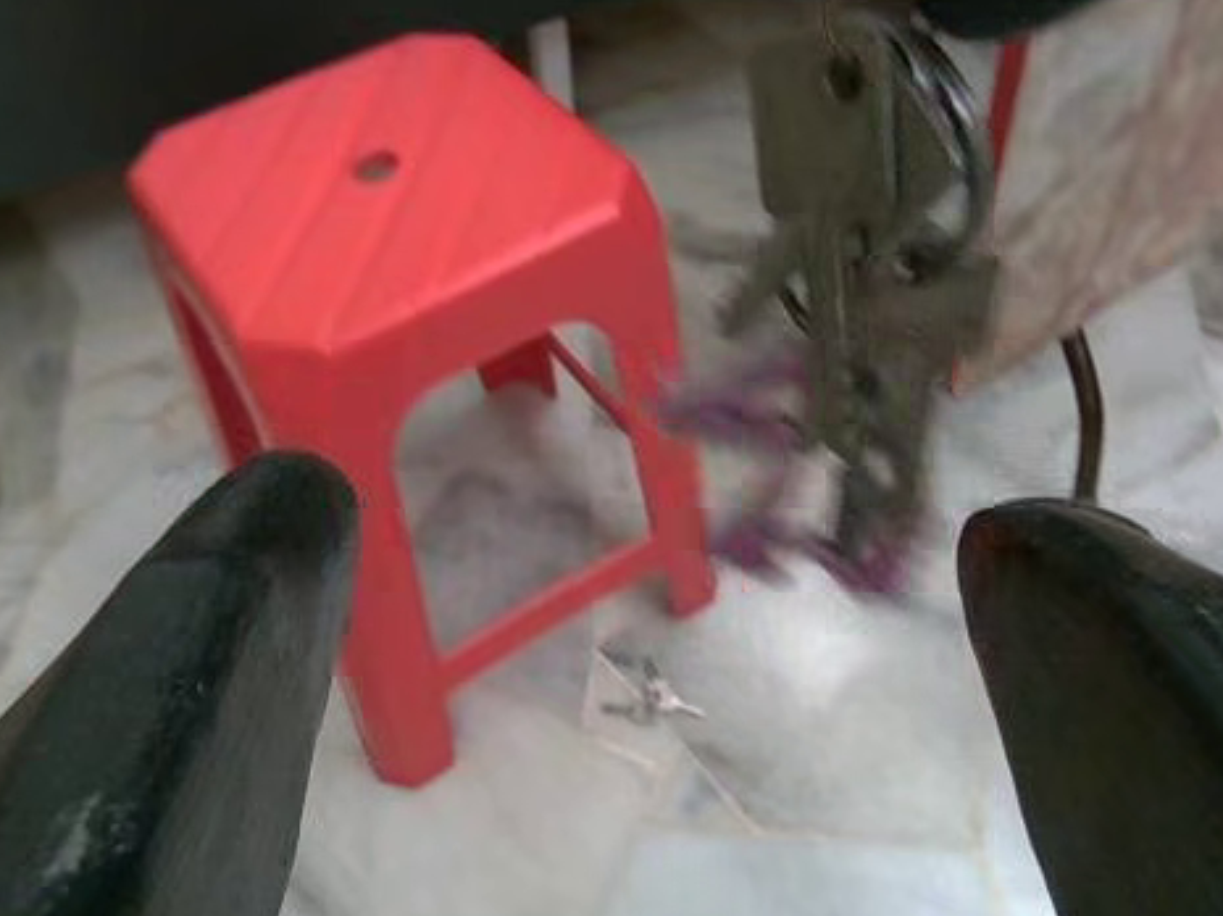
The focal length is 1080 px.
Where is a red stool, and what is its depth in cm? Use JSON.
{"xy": [382, 227], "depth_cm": 62.8}
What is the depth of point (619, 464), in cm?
106.4
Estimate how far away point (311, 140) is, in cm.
68.7
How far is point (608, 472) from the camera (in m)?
1.057
